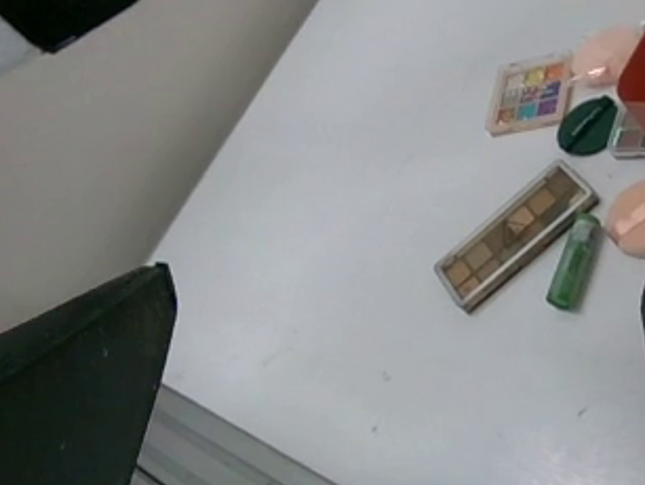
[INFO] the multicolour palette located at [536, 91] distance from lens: 67.1 centimetres.
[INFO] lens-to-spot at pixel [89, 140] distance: 93.5 centimetres.
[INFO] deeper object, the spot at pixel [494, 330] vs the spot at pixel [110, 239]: The spot at pixel [110, 239].
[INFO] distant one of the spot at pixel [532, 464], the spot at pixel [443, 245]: The spot at pixel [443, 245].
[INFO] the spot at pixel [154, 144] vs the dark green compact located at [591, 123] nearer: The dark green compact located at [591, 123].
